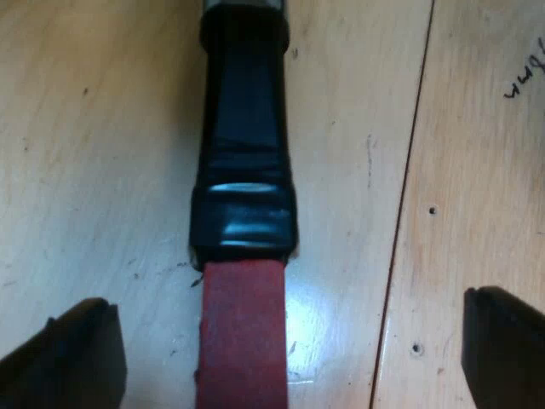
Compare the depth of the spot at pixel 167,290 and the spot at pixel 512,346. Which is farther?

the spot at pixel 167,290

does the spot at pixel 342,370 sit closer to the lens than the spot at pixel 473,391 does
Return a boolean.

false

Compute the norm of the vector from the spot at pixel 512,346 to the pale wooden table at 102,128.

9.0 inches

What's the distance from my viewpoint to the pale wooden table at 102,128?

10.6 inches

Find the distance between the spot at pixel 73,172 and the camera.

10.3 inches

